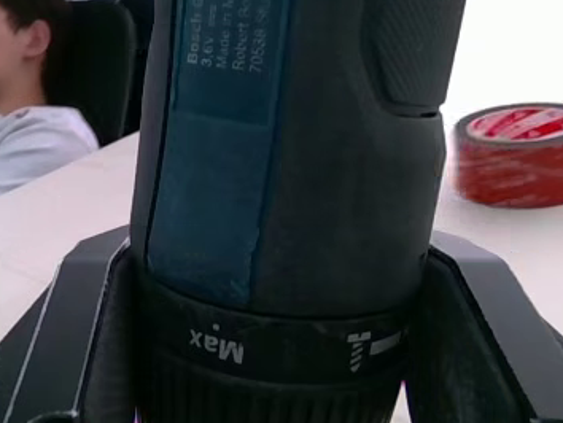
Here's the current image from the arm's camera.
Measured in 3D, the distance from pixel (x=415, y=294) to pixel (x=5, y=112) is 101.4 centimetres.
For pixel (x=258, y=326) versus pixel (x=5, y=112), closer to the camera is pixel (x=258, y=326).
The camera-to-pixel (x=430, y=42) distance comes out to 6.8 centimetres.
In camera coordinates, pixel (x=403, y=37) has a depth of 6.6 centimetres.
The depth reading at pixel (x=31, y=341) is 6.3 centimetres.
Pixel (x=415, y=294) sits 8.1 centimetres from the camera.
